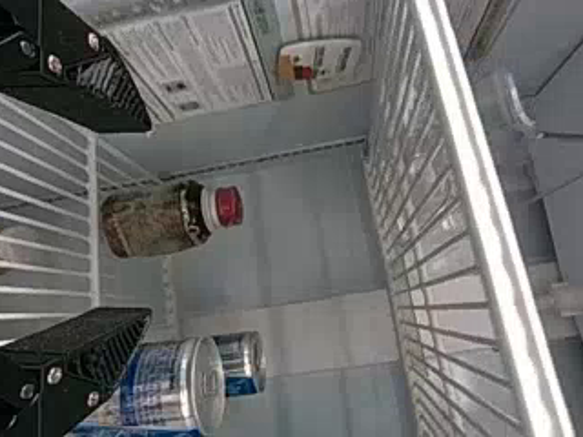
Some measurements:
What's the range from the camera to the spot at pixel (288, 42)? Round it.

12 in

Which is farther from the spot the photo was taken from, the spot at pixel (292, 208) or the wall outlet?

I can't spot any wall outlet.

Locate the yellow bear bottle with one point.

This image doesn't seem to have a yellow bear bottle in it.

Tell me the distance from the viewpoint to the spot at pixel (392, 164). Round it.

14 in

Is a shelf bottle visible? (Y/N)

Y

